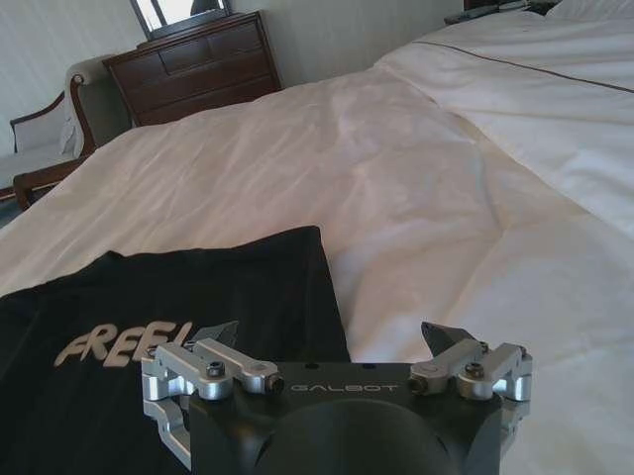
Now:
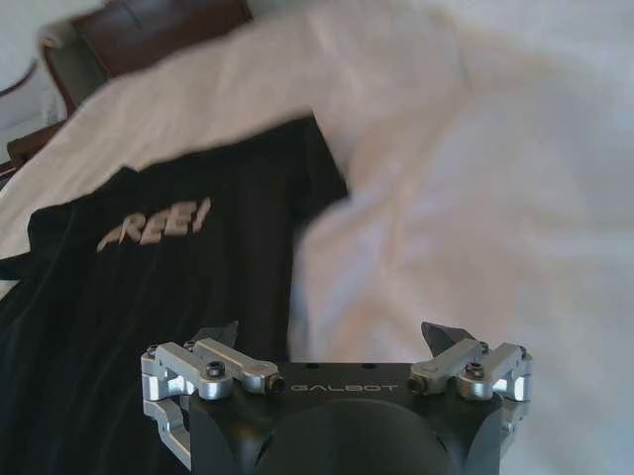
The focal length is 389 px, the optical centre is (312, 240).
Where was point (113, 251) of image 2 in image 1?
[73, 369]
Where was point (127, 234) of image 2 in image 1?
[91, 348]
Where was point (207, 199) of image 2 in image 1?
[189, 323]
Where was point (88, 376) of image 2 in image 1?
out of view
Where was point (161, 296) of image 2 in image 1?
[110, 456]
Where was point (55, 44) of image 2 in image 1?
[84, 79]
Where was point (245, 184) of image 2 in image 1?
[232, 309]
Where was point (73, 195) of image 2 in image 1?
[53, 272]
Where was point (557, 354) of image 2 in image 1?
out of view
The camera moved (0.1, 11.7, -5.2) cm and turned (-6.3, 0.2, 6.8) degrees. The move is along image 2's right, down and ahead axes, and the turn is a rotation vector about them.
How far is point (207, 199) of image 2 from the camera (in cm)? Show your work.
In image 1: (189, 323)
Lens distortion: small
Corrected for the turn = (189, 323) rotated by (6.3, -0.2, -6.8) degrees = (198, 293)
Parallax in y = 293 - 199 = 94 px
Pixels from centre = 293 - 240 = 53 px
Depth = (focal length × move down - pixels from centre × move ahead) / parallax = (389 × 11.7 - 53 × (-5.2)) / 94 = (4551.3 - (-275.6)) / 94 = 4826.9 / 94 = 51.3 cm
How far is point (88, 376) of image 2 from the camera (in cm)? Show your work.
In image 1: out of view, so can't triangulate
Depth ≈ 37.6 cm
